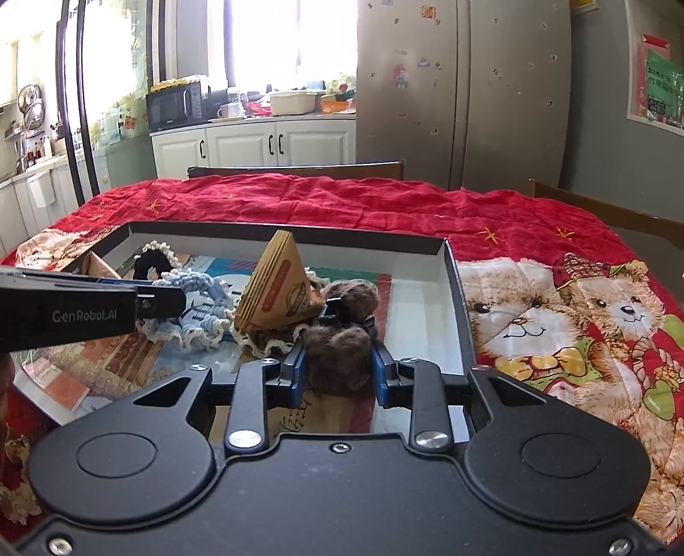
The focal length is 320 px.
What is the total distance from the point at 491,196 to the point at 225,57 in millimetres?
2187

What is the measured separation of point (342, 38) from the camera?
5.340ft

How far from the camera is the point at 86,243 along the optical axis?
13.25 inches

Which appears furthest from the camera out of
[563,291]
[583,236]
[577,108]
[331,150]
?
[331,150]

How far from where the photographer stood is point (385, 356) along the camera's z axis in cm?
11.5

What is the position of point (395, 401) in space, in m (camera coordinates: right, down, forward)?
(0.018, 0.043, 0.096)

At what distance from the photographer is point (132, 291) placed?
110 mm

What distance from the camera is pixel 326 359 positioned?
127mm

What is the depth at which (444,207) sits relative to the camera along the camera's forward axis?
396mm

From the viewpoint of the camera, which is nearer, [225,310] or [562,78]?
[225,310]

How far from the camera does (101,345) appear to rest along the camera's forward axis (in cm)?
17.9

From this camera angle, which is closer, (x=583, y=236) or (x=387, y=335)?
(x=387, y=335)

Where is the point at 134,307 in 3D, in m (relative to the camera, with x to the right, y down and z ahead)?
(-0.085, 0.016, 0.111)

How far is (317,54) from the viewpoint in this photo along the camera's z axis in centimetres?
171.5

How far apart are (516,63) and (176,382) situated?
4.595ft

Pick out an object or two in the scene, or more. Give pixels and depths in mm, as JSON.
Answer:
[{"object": "shallow black box", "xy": [453, 274], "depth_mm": 200}]

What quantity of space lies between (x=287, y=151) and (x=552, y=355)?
167.4 cm

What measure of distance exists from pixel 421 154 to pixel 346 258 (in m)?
1.093
